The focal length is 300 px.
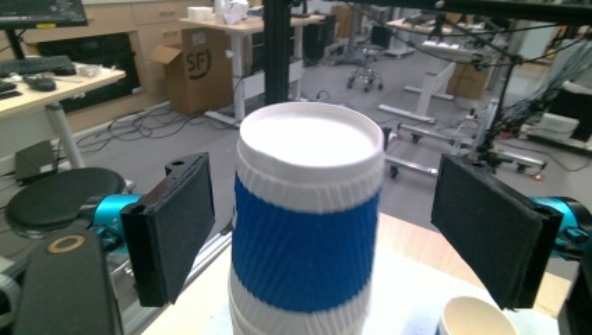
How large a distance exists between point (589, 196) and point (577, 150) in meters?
0.649

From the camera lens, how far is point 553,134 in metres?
2.242

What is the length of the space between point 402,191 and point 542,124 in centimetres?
143.4

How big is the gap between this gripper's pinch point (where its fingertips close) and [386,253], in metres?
0.468

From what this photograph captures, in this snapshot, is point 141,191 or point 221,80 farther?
point 221,80

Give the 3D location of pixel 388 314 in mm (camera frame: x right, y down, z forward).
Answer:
(134, 214, 437)

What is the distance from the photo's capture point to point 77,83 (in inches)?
46.69

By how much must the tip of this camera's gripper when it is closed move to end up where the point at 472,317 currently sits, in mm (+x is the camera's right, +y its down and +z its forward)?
(193, 166, 232)

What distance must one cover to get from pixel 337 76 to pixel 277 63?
8.008 ft

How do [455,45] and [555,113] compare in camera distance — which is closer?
[455,45]

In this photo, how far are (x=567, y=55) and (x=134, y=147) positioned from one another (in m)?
3.280

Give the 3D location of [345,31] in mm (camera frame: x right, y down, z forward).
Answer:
(713, -1965, 4367)

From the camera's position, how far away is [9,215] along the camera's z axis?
2.843 ft

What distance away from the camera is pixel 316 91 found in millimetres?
3060

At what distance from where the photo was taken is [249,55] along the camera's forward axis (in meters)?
2.115

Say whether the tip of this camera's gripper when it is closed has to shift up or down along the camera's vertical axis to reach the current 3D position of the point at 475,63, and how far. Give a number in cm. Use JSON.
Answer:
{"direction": "up", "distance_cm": 44.2}

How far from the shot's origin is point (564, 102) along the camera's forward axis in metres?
2.193

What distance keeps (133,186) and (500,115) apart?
2.089 m

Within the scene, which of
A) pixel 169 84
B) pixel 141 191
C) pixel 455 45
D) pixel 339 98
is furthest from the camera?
pixel 339 98

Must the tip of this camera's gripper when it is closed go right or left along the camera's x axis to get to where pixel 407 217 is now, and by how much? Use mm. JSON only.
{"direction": "right", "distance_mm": 562}

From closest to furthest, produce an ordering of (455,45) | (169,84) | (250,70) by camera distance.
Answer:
1. (455,45)
2. (250,70)
3. (169,84)

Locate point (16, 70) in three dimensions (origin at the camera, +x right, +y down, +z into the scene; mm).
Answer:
(-1114, -385, 1197)

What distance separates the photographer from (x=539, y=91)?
8.119 feet

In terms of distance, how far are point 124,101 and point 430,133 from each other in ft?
7.737

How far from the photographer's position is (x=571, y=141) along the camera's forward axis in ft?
7.312

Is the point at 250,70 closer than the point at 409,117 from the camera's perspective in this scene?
Yes

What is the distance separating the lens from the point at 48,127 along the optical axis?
1509 mm
